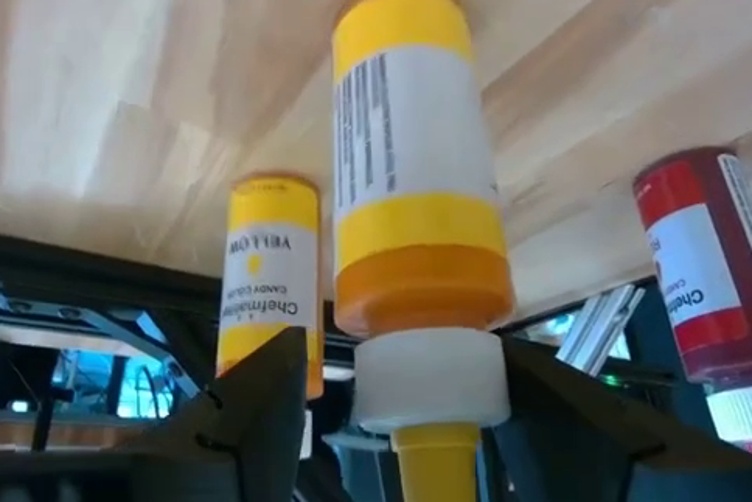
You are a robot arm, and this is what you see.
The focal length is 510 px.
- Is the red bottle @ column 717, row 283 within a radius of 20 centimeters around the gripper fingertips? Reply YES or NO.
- YES
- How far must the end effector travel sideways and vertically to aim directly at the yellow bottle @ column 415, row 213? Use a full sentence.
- Getting the TCP in line with the yellow bottle @ column 415, row 213 takes 0.1 centimeters right and 3.3 centimeters up.
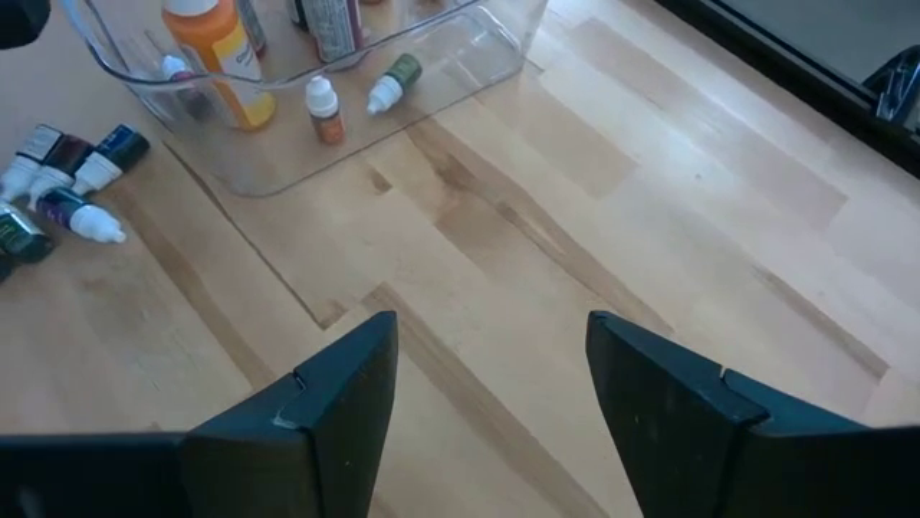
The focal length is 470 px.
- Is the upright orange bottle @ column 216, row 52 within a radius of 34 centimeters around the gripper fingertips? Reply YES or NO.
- YES
